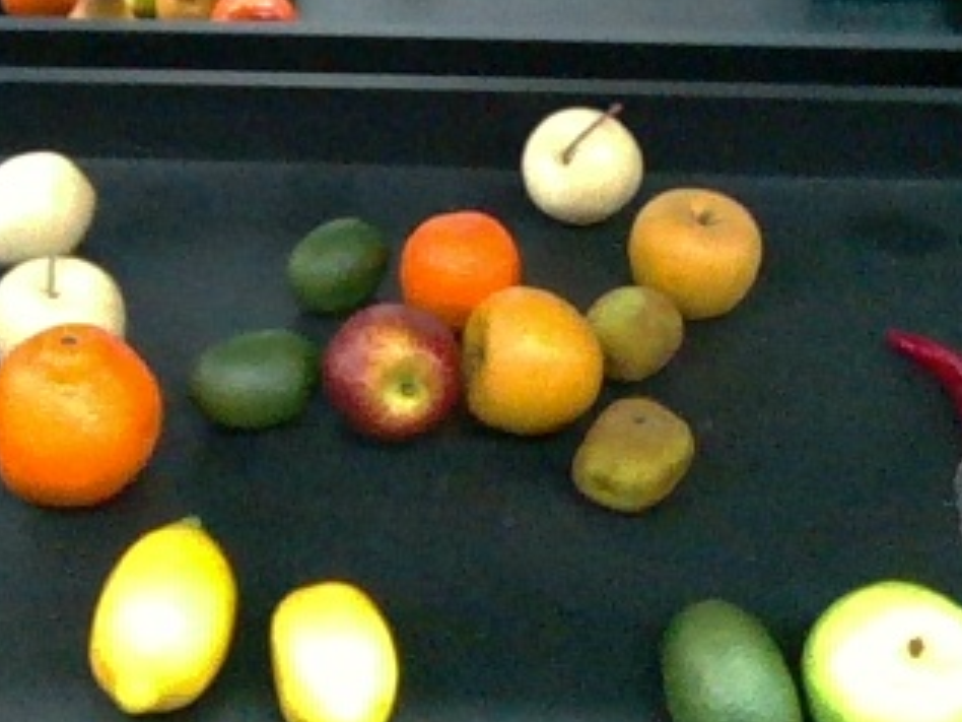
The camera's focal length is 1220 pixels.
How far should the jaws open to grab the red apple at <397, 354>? 7.8 cm
